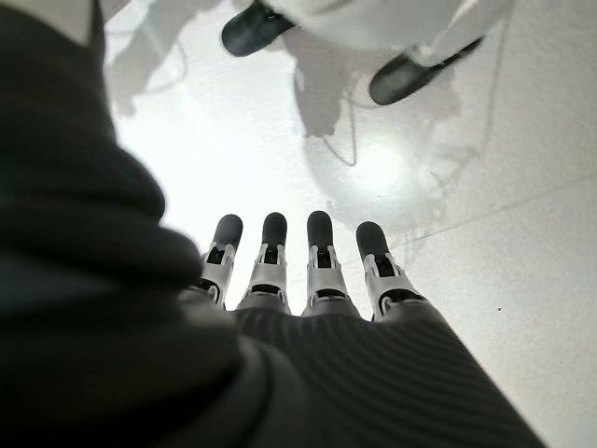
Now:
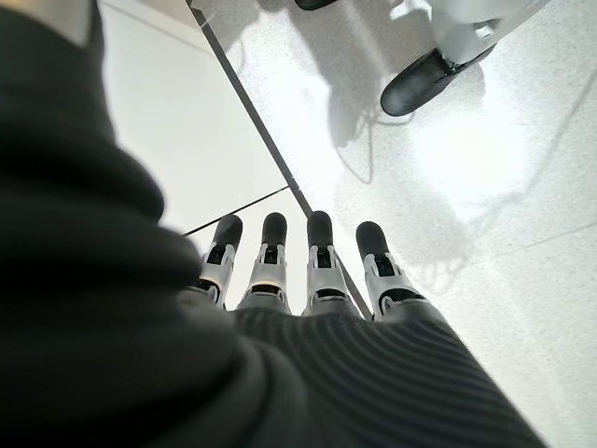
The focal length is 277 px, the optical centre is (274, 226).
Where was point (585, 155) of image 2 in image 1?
[343, 215]
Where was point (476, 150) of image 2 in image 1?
[277, 204]
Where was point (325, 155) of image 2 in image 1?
[176, 194]
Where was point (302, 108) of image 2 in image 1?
[156, 154]
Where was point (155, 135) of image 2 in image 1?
out of view
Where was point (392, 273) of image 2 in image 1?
on the gripper
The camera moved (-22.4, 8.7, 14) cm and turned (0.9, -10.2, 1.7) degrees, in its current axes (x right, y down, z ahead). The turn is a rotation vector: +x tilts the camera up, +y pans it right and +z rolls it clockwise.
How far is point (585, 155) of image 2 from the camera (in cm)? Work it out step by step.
Same point in image 1: (343, 215)
Lens distortion: too large to triangulate
Depth by eye ≈ 40.6 cm
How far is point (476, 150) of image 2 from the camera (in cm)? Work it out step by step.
Same point in image 1: (277, 204)
Lens distortion: small
Without the rotation = (277, 204) rotated by (-0.9, 10.2, -1.7) degrees = (326, 207)
Disparity in x = 326 - 476 = -150 px
Pixels from centre = 326 - 274 = 52 px
Depth = (focal length · move right - pixels from centre · move ahead) / disparity = (277 · (-22.4) - 52 · 14) / (-150) = (-6204.8 - 728) / (-150) = -6932.8 / (-150) = 46.2 cm
